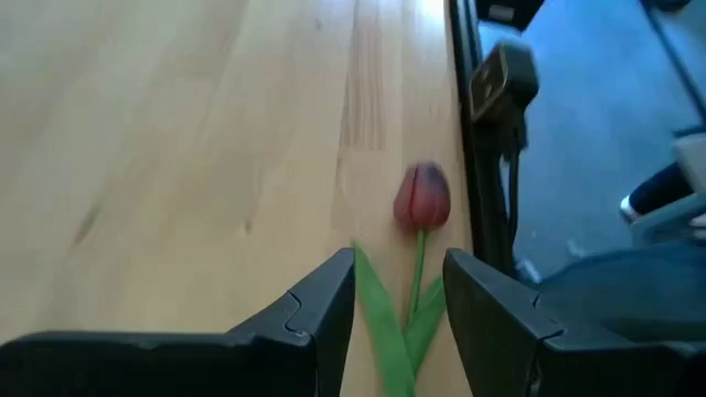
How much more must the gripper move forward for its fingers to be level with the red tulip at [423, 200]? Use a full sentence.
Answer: In the gripper's forward direction, the gap from the tips to the red tulip at [423, 200] measures 0.115 meters.
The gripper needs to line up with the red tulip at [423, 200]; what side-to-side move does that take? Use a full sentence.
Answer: Laterally, the red tulip at [423, 200] lies away from the gripper tips by 0.031 meters to the right.
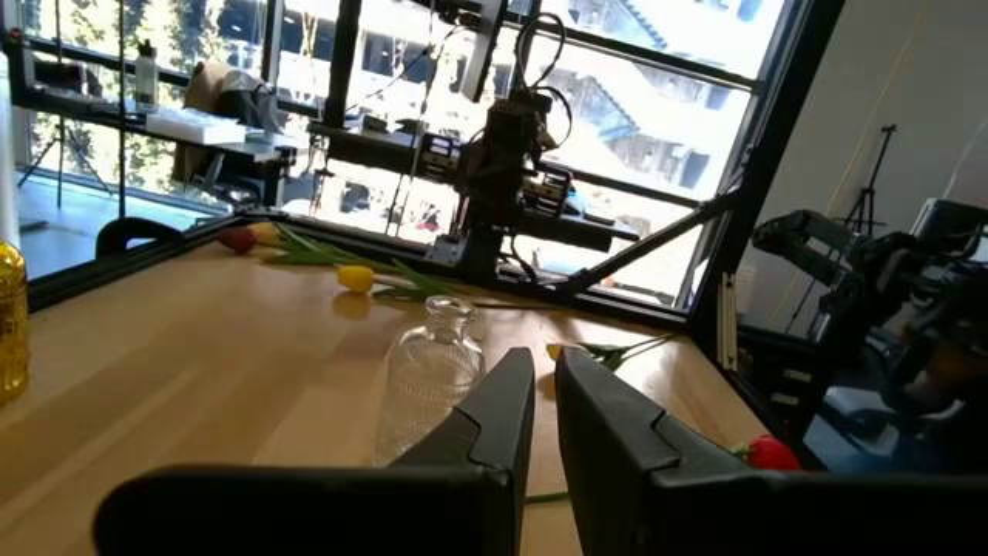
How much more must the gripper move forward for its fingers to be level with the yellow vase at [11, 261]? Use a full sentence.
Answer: In the gripper's forward direction, the gap from the tips to the yellow vase at [11, 261] measures 0.194 meters.
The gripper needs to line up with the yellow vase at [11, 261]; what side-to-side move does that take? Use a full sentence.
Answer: Laterally, the yellow vase at [11, 261] lies away from the gripper tips by 0.311 meters to the left.
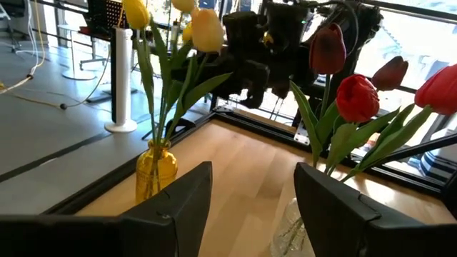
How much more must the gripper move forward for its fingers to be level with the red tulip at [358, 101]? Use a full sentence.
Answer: In the gripper's forward direction, the gap from the tips to the red tulip at [358, 101] measures 0.079 meters.
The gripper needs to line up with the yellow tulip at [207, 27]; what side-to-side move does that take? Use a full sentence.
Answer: Laterally, the yellow tulip at [207, 27] lies away from the gripper tips by 0.037 meters to the left.
